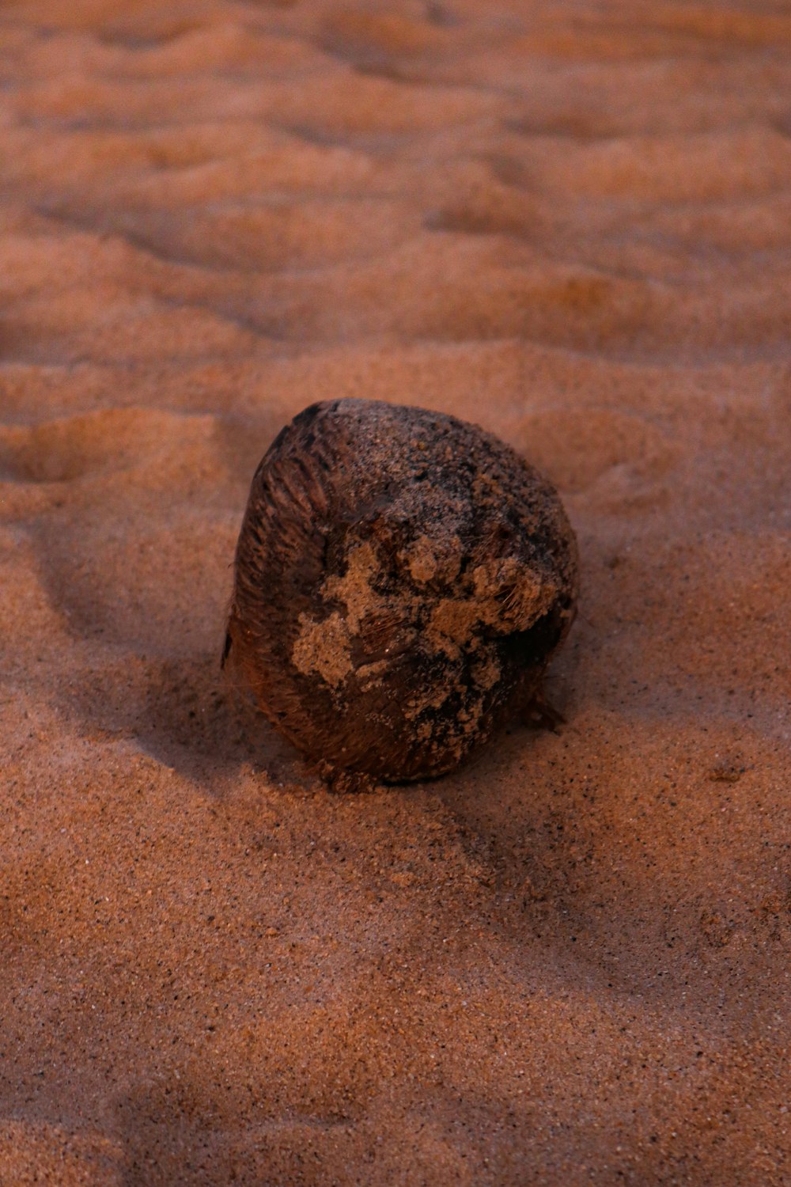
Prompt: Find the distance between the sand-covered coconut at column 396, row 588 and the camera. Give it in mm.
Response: About 656 millimetres.

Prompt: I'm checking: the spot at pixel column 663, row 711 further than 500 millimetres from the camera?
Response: Yes.

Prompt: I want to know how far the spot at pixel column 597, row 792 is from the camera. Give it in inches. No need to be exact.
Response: About 27 inches.

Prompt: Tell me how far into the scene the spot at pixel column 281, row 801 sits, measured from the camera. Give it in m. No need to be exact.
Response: About 0.67 metres.

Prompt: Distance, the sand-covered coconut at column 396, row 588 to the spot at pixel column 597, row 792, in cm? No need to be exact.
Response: About 12 centimetres.

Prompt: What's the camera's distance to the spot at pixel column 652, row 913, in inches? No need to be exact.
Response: About 25 inches.

